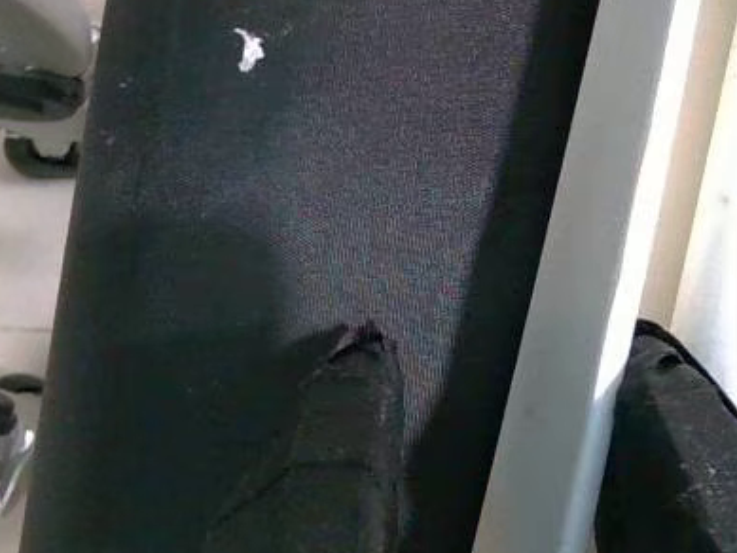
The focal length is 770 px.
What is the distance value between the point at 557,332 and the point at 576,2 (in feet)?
0.192

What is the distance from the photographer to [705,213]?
103 mm

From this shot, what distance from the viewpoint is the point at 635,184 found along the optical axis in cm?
8.7

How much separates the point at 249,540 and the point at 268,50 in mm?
82

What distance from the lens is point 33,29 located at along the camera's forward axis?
428 mm

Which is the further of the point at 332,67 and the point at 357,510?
the point at 332,67

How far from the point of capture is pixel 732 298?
9.9 centimetres

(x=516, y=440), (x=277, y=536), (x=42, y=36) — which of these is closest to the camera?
(x=277, y=536)

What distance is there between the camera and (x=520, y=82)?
0.391 feet

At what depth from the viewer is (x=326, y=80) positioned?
0.122 meters

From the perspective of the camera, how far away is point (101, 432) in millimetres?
119

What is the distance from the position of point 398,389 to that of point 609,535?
3.2 cm

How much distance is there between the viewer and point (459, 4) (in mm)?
122

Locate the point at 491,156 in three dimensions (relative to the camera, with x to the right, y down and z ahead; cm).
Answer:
(1.9, -1.8, 11.8)

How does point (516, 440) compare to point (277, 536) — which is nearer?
point (277, 536)

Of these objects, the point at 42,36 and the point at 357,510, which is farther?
the point at 42,36

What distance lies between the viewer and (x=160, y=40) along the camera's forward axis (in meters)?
0.126

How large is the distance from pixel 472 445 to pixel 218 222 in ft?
0.166

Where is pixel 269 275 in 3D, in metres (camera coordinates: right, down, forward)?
(-0.015, 0.000, 0.118)

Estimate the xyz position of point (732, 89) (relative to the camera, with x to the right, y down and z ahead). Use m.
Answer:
(0.051, -0.026, 0.106)

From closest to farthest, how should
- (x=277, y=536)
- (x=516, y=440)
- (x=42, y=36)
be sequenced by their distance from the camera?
(x=277, y=536), (x=516, y=440), (x=42, y=36)

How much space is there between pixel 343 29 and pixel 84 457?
77mm
